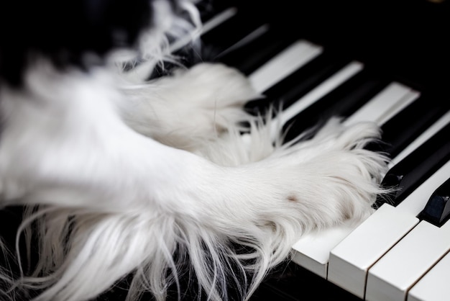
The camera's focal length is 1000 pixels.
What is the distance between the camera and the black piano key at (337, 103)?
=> Around 0.62 meters.
